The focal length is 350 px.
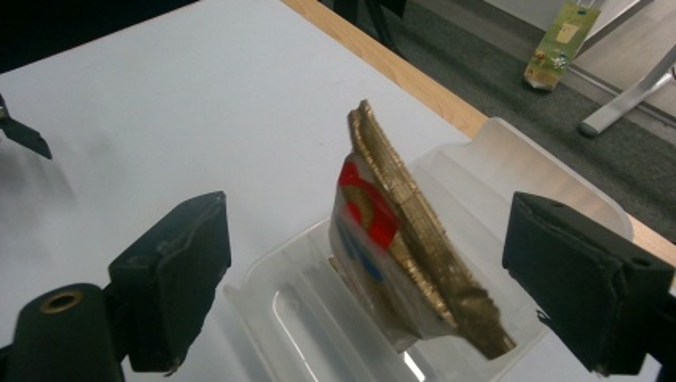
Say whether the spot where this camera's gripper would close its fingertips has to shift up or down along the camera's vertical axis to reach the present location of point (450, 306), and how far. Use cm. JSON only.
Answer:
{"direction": "down", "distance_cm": 3.0}

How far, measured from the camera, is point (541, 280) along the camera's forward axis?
8.1 cm

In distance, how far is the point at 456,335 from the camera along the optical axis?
110 millimetres

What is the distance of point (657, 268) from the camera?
6.0 cm

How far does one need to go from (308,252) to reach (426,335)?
0.494 ft

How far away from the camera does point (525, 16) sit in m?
1.450

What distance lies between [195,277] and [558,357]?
30.0 centimetres

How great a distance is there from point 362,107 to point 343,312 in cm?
19.5

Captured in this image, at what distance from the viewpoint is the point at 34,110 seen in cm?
40.6

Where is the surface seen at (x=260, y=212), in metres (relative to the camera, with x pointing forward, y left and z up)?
(0.332, 0.073, -0.021)

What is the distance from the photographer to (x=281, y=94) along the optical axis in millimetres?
419

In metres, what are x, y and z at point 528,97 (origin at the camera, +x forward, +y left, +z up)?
(1.318, -0.731, 0.355)

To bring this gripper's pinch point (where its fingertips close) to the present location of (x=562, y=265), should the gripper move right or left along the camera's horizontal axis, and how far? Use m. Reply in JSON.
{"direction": "right", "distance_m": 0.039}

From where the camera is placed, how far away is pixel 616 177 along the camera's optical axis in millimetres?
1123

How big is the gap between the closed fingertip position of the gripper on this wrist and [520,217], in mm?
45

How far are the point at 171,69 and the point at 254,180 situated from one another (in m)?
0.216

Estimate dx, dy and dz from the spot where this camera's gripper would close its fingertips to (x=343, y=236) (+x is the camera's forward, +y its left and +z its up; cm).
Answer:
(5.8, 0.6, -1.6)

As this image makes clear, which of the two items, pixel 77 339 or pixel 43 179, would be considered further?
pixel 43 179

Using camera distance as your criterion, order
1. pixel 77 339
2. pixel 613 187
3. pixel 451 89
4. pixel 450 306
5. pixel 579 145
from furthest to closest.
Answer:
pixel 451 89, pixel 579 145, pixel 613 187, pixel 450 306, pixel 77 339

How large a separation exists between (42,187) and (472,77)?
1406mm

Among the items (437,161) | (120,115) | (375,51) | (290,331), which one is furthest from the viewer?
(375,51)

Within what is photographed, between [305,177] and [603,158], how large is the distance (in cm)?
123.9

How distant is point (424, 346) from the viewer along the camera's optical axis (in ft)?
0.863

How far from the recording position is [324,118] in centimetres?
39.7

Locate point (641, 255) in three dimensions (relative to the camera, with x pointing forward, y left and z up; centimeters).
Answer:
(6.3, -5.6, -1.2)
